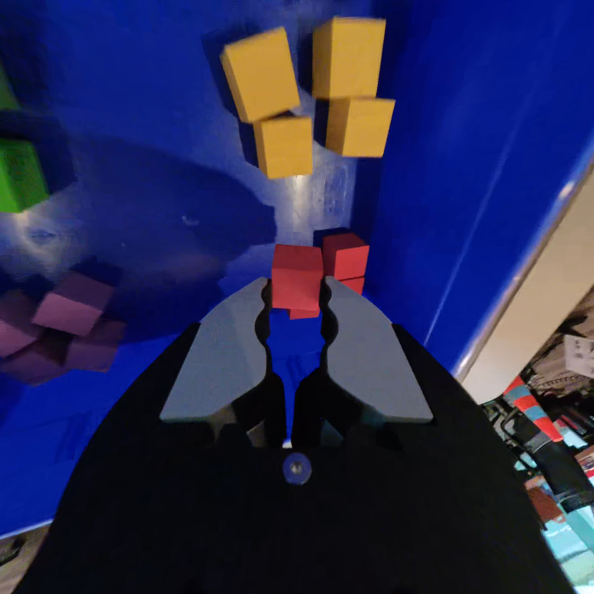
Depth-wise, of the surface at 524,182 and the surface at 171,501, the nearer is the surface at 171,501.
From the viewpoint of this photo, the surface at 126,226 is 5.8 inches away.
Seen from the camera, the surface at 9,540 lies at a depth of 65.5 inches.
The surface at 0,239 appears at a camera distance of 5.3 inches.
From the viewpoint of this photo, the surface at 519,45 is 3.6 inches away.
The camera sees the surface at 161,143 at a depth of 5.1 inches.
